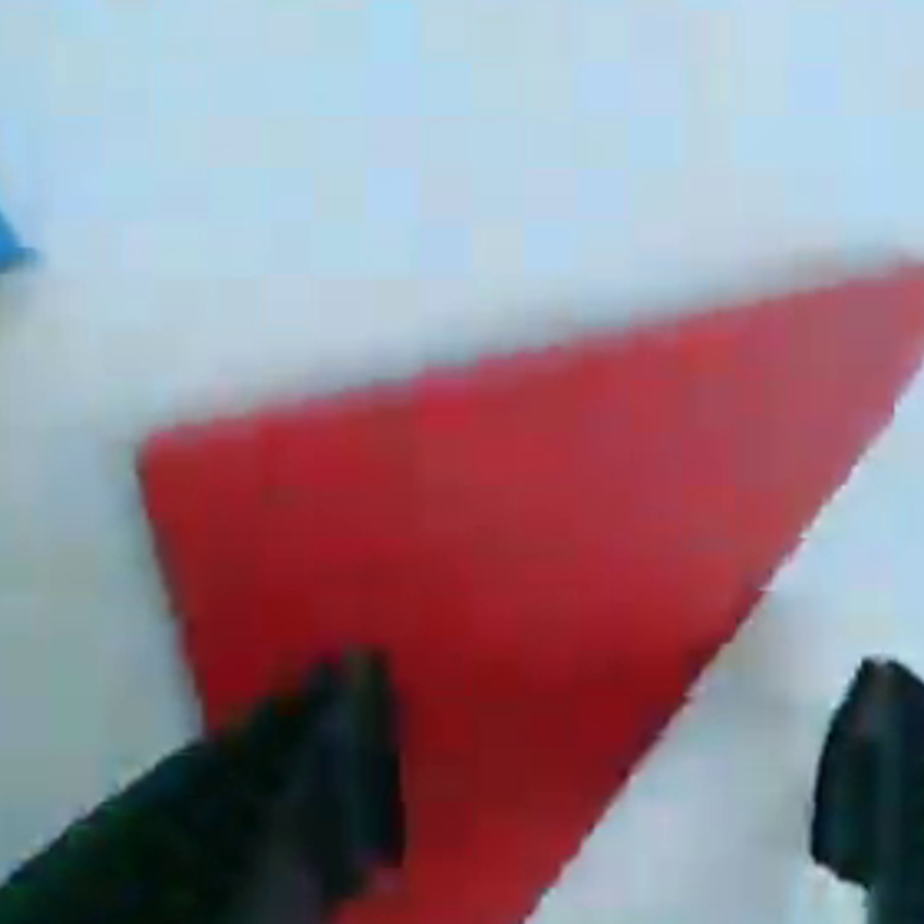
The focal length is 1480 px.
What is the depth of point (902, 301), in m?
0.120
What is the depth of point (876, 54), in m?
0.116
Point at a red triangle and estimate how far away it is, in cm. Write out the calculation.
Pixel: (542, 569)
Opposite edges: (234, 416), (665, 727)
Apparent size = √((665 − 234)² + (727 − 416)²) = 531 px
Physical size ≈ 4.6 cm
Distance from the camera = focal length × physical size ÷ apparent size = 1480 × 4.6 ÷ 531 = 12.8 cm
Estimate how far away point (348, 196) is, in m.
0.117
